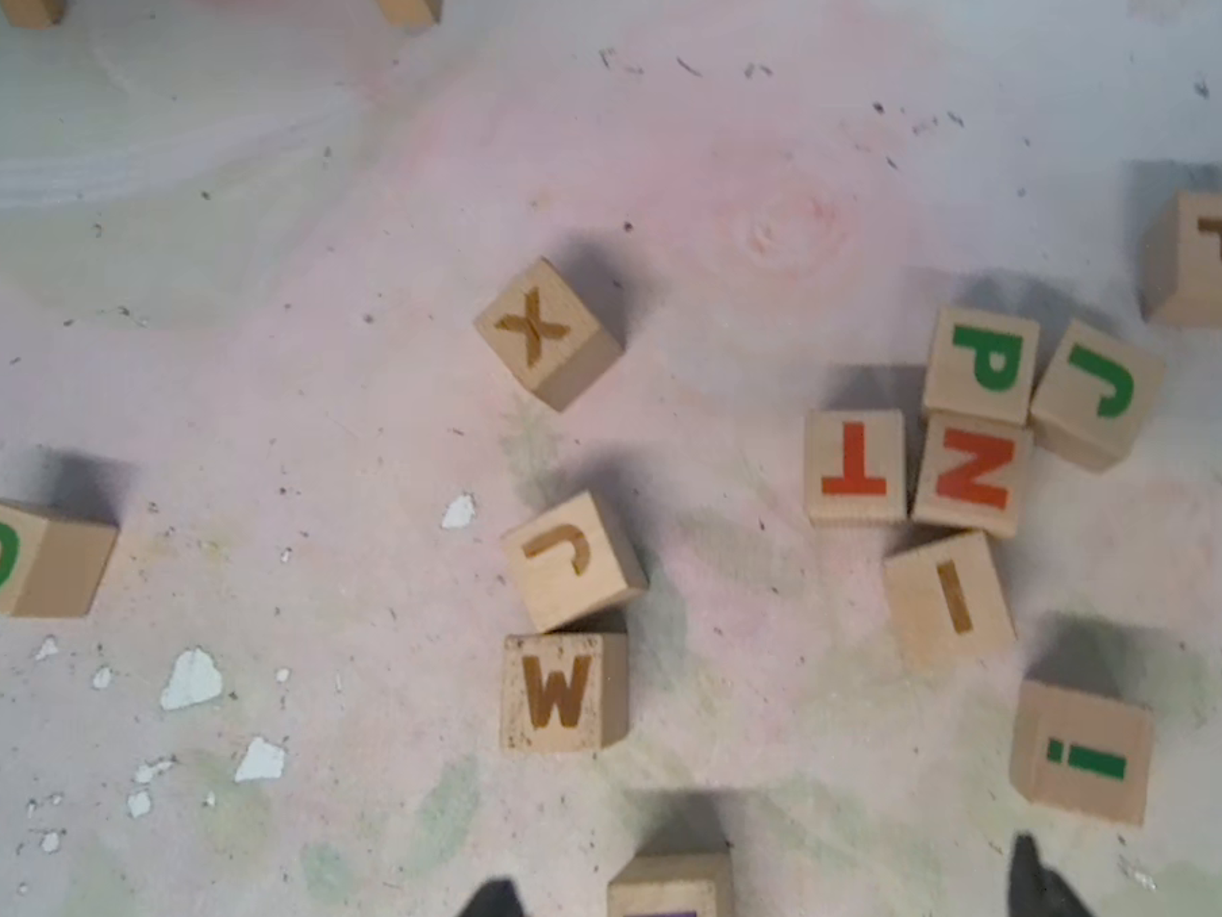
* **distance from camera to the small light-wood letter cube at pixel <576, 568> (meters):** 0.27
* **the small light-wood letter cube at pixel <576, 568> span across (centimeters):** 3
